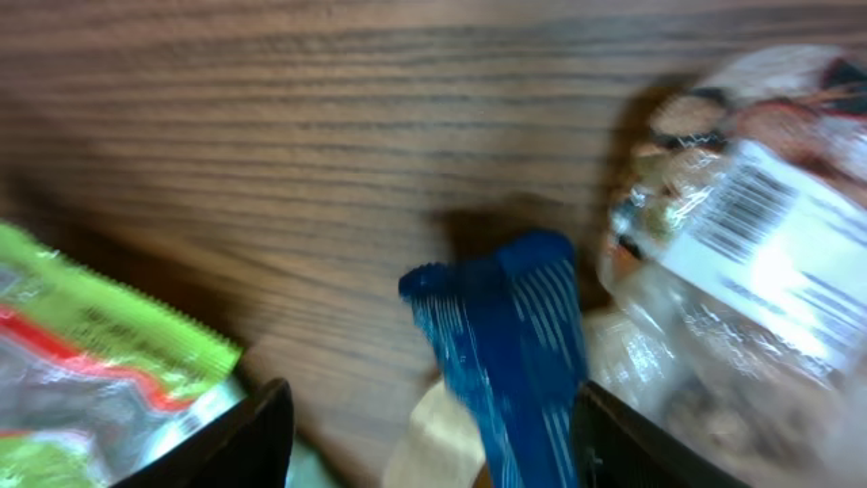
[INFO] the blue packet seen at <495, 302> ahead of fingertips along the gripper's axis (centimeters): 5
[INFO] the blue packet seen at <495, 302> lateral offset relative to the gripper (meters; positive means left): -0.02
